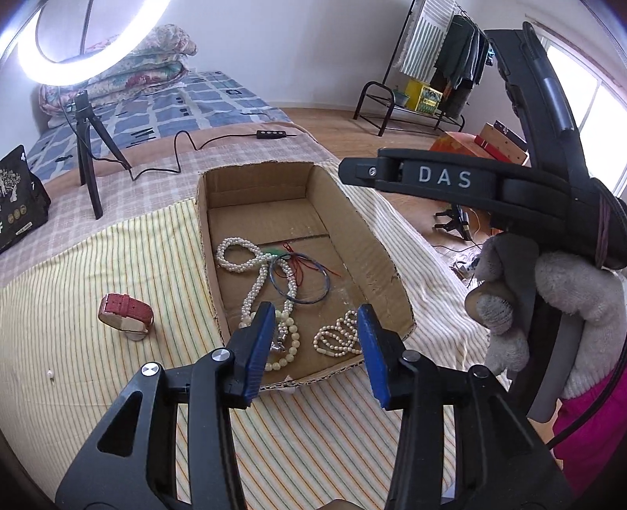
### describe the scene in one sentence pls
A hand-held gripper with blue-tipped jaws is held over an open cardboard box of beaded jewelry on a striped cloth, with a red-strap watch to the left and a bed, ring light and clothes rack behind.

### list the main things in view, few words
gripper, cardboard box, bead jewelry, watch, striped cloth, ring light, tripod, bedding, clothes rack

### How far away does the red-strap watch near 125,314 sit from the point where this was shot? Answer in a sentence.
The estimated depth of the red-strap watch near 125,314 from the camera is 6 inches.

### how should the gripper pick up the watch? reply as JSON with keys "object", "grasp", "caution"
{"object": "watch", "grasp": "close the jaws gently across the strap", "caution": "avoid pressing on or scraping the watch face"}

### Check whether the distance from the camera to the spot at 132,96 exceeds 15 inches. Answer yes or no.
yes

